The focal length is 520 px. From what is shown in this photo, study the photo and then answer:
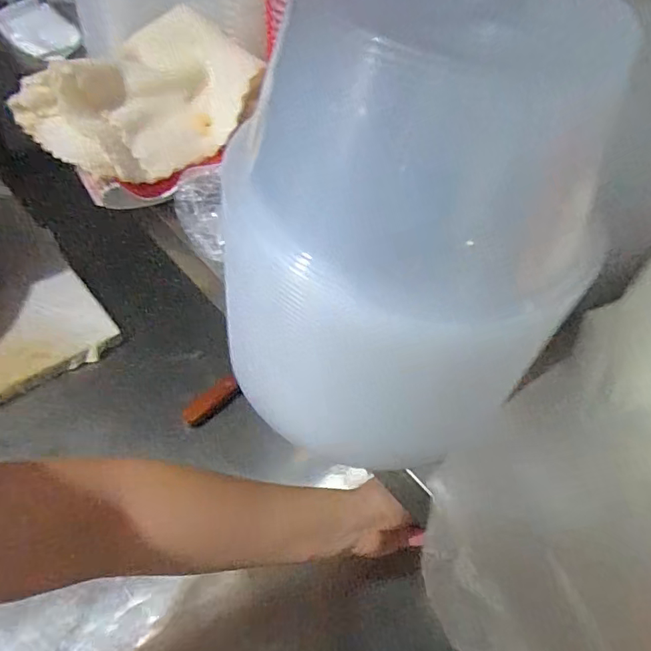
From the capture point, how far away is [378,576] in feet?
1.739

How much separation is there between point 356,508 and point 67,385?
1.356 ft

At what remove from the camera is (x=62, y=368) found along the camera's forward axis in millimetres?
651

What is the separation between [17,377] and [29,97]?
39.2 centimetres

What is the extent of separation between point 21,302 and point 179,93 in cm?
44.0

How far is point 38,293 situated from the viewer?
2.287 feet

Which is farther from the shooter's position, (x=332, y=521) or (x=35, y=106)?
(x=332, y=521)

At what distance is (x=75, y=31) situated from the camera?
0.495 metres

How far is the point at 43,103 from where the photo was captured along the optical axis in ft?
1.193

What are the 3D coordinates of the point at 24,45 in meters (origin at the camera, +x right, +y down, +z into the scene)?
(-0.294, -0.273, 0.499)

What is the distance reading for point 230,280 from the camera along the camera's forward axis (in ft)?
1.147

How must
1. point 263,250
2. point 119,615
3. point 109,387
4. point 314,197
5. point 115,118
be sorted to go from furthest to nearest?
point 109,387 → point 119,615 → point 115,118 → point 263,250 → point 314,197

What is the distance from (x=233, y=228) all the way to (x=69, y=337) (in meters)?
0.436

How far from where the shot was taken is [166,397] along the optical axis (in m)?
0.671

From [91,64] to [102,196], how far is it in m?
0.104

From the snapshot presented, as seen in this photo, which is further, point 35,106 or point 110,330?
point 110,330

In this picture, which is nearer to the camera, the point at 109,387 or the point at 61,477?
the point at 61,477

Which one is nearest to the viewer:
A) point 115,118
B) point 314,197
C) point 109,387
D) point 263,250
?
point 314,197

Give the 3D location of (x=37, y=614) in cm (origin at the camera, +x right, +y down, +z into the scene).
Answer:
(-26.4, 26.4, 48.1)

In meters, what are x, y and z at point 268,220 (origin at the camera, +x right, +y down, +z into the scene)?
(-0.035, -0.065, 0.320)

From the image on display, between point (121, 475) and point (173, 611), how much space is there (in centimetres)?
25.0

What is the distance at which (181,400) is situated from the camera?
669mm

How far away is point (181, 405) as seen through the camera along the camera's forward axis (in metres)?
0.667
